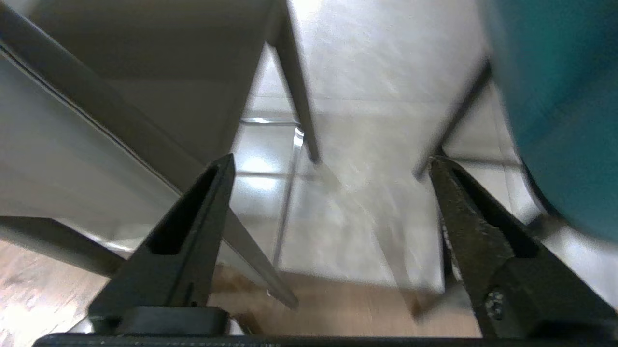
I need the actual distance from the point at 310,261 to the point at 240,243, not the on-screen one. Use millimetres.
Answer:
411 millimetres.
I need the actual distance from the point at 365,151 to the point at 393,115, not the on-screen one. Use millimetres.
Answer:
162 millimetres.
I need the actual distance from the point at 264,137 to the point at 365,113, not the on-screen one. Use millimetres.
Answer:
337 millimetres.
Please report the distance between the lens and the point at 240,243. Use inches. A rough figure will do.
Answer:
16 inches.
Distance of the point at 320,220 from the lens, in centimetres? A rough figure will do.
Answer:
84 centimetres.
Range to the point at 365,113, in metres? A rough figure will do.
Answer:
1.01 metres.
